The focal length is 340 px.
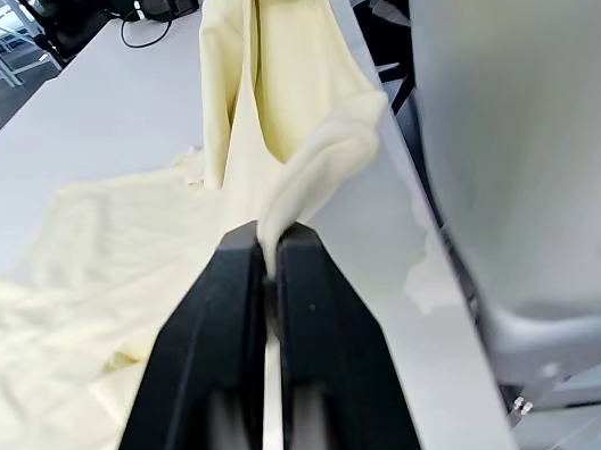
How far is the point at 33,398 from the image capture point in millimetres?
261

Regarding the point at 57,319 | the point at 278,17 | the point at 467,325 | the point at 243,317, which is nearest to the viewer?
the point at 243,317

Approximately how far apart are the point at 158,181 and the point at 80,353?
214 millimetres

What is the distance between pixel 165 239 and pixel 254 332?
12.45 inches

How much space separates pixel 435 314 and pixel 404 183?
129 millimetres

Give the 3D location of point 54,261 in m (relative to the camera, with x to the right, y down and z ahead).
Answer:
(-0.265, 0.040, 0.369)

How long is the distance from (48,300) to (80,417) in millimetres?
142

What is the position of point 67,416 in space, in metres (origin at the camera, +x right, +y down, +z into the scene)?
(-0.165, 0.136, 0.242)

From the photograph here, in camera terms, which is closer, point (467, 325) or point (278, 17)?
point (278, 17)

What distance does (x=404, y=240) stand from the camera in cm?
26.9

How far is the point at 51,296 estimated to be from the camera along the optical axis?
334 millimetres

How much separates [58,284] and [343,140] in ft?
1.207

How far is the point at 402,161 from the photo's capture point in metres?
0.332

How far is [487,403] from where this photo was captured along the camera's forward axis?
7.25 inches

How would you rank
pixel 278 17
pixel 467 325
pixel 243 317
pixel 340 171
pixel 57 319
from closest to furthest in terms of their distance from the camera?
pixel 243 317 → pixel 340 171 → pixel 278 17 → pixel 467 325 → pixel 57 319

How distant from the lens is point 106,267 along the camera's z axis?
341mm

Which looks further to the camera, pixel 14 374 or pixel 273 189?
pixel 14 374

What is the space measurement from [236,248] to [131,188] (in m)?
0.405

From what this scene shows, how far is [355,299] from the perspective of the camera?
2.58 inches

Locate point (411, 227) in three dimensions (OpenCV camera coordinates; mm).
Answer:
(89, 2, 276)

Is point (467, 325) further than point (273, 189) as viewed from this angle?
Yes

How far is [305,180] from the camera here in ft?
0.277

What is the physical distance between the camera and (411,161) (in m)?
0.330
